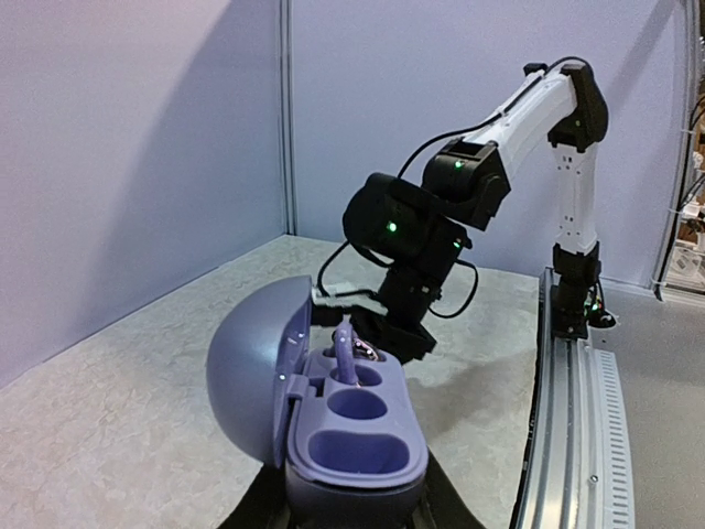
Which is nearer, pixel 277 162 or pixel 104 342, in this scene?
pixel 104 342

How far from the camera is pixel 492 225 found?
86.2cm

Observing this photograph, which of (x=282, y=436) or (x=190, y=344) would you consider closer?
(x=282, y=436)

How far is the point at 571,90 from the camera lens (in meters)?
0.38

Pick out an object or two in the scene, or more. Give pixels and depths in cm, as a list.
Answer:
- open case [353,441]: 6.7 cm

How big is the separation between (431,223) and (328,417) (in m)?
0.29

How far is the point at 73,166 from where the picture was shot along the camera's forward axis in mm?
512

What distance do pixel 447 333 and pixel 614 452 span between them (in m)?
0.33

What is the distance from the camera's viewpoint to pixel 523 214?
2.669ft

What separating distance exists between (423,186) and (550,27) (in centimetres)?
62.2

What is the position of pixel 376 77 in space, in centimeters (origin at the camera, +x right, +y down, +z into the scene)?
(6.7, -45.6, 86.7)

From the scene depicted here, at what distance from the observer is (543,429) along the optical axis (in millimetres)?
387

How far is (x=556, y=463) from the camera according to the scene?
33.4 centimetres

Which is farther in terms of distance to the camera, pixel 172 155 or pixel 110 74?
pixel 172 155

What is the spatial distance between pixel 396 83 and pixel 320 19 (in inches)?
11.51

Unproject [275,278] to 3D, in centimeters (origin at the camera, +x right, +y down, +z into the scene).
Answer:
(-16.0, 4.1, 80.7)

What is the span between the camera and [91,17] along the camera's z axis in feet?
1.50

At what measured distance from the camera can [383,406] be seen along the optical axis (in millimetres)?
78
